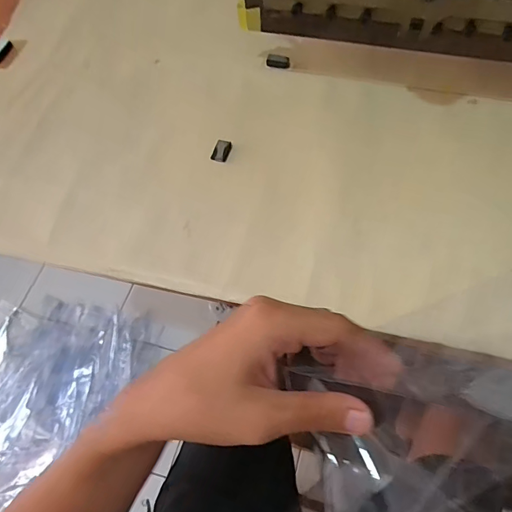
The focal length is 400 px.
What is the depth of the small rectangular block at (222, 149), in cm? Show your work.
Edges: (226, 140), (216, 162)
Real size ≈ 2.2 cm
Apparent size = √((226 - 216)² + (162 - 140)²) = 24 px
Distance from the camera = focal length · real size / apparent size = 400 · 2.2 / 24 = 36.7 cm
